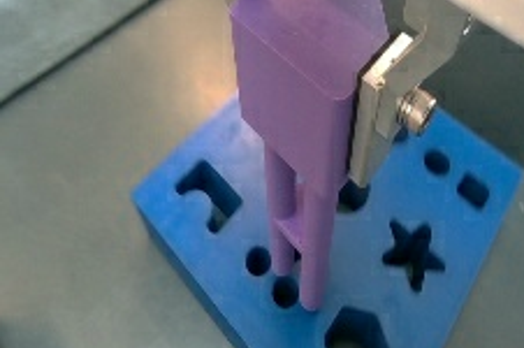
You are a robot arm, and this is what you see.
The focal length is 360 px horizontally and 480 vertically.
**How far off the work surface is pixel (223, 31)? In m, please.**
0.00 m.

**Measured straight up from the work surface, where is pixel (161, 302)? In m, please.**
0.00 m.

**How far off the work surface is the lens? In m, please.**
0.28 m.

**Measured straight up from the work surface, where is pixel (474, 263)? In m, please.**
0.05 m.

